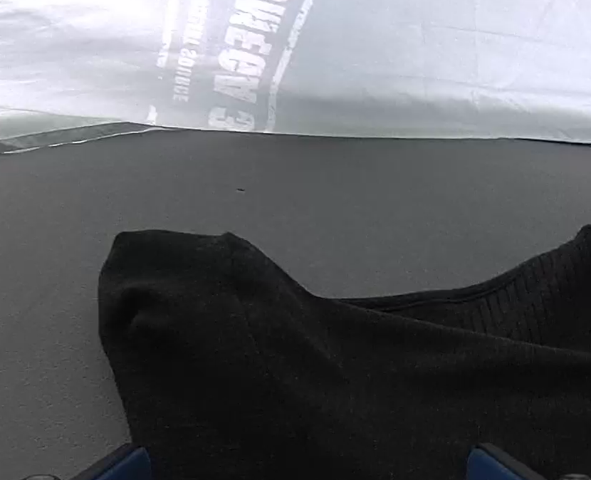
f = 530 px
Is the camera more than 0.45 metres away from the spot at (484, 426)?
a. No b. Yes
a
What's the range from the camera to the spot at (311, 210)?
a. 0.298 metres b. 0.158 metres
a
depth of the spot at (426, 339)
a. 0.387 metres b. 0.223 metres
b
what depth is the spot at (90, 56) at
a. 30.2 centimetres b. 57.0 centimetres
a
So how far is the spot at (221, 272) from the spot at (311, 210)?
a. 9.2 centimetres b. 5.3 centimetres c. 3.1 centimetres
a
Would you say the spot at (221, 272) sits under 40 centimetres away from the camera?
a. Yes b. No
a
